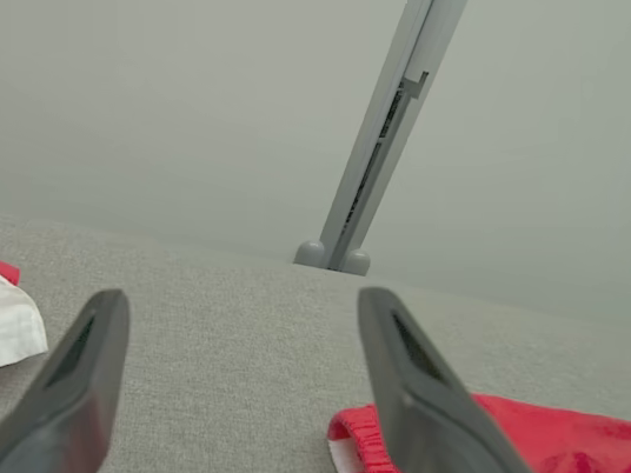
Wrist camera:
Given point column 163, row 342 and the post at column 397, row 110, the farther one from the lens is the post at column 397, row 110.
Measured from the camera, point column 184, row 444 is 10 inches away.
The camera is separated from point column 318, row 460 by 11 inches.
